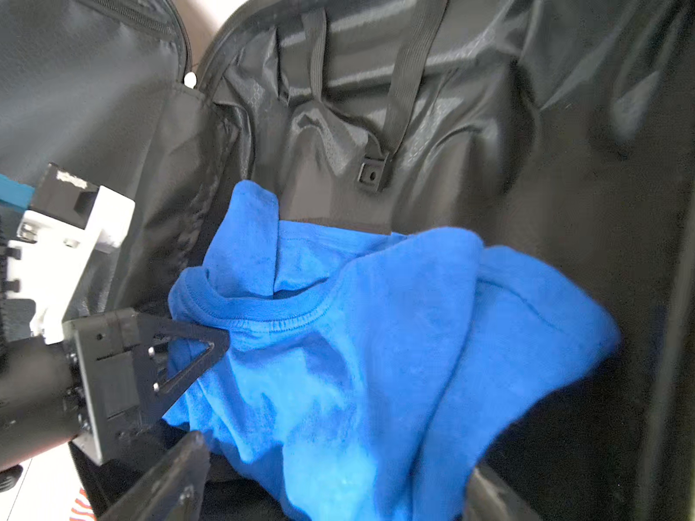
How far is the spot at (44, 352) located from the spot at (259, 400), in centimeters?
11.9 cm
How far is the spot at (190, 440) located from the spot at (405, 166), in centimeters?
20.5 cm
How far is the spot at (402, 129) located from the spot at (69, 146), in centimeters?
29.3 cm
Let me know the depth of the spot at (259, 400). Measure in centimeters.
17.1 cm
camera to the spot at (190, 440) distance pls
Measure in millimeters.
81 mm
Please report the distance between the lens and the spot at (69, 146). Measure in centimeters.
24.4 cm
